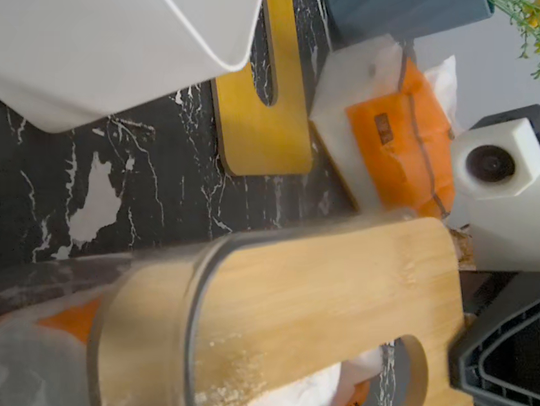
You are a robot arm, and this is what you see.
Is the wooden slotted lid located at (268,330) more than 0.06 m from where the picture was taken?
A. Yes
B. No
A
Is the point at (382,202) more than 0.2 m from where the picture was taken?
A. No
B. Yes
B
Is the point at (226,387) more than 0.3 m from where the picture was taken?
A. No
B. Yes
A
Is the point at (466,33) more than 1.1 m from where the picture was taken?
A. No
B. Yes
A
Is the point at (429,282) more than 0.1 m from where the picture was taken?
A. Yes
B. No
A
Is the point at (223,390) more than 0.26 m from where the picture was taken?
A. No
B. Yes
A
